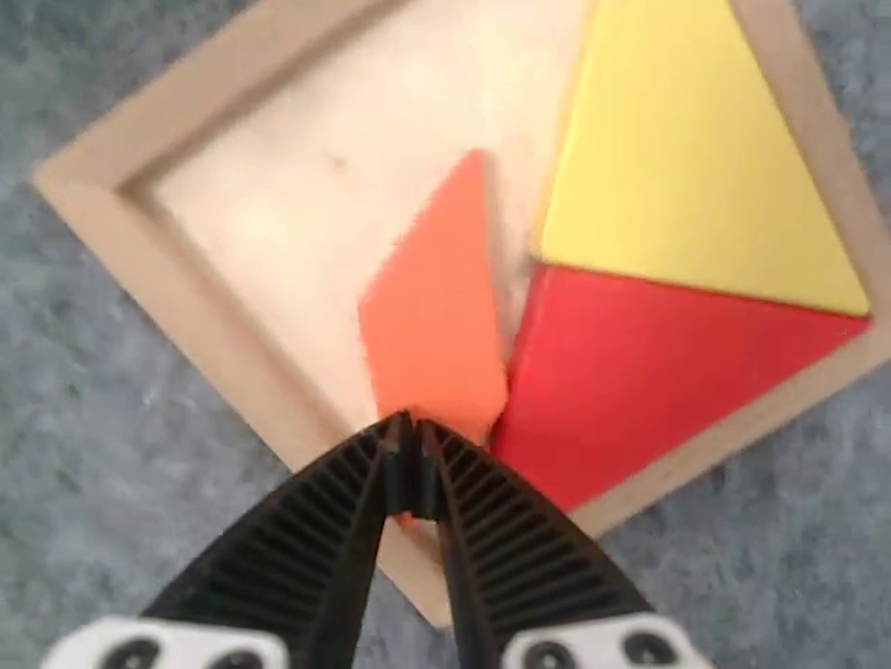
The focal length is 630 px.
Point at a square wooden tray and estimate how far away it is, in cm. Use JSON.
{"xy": [210, 300], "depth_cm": 11.6}
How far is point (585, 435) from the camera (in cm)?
12.8
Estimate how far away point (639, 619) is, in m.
0.08
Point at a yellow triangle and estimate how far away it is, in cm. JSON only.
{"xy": [682, 155], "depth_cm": 11.3}
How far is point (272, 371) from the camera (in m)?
0.12
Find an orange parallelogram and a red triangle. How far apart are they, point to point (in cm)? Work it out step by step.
Orange parallelogram: pixel (430, 319), depth ≈ 12.3 cm
Red triangle: pixel (641, 370), depth ≈ 12.5 cm
Difference in the image plane ≈ 4.3 cm
Depth difference = 12.5 - 12.3 = 0.2 cm
Distance = √(difference in the image plane² + depth difference²) = √(4.3² + 0.2²) = 4.3 cm
